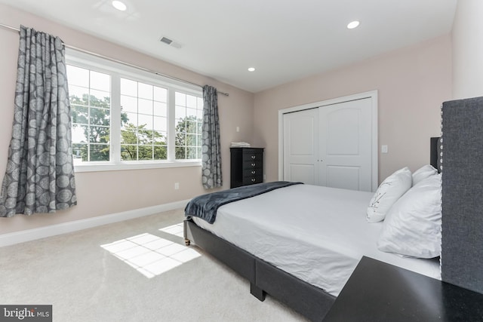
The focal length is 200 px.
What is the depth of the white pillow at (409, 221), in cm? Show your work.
Edge pixels: (431, 175), (431, 258)
Physical size ≈ 37.1 cm
Apparent size = 258 - 175 = 83 px
Distance = focal length × physical size / apparent size = 200 × 37.1 / 83 = 89.4 cm
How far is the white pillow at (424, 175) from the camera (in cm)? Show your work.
Edge pixels: (412, 183), (437, 170)
Physical size ≈ 22.5 cm
Apparent size = √((437 - 412)² + (183 - 170)²) = 28 px
Distance = focal length × physical size / apparent size = 200 × 22.5 / 28 = 160.7 cm
